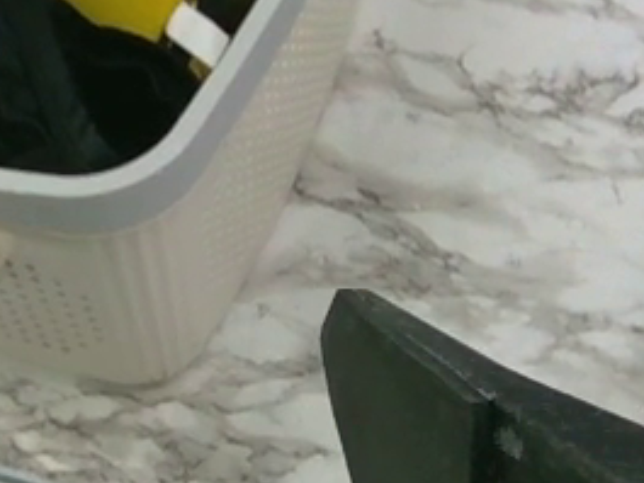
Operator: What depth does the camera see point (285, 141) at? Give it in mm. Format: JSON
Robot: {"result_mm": 537}
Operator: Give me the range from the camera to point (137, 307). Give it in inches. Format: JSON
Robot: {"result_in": 17.9}
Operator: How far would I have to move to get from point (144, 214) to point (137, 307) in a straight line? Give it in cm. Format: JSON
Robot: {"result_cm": 8.2}
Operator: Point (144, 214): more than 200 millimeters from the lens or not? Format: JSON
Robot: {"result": true}
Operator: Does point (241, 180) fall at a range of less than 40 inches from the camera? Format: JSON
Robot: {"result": true}
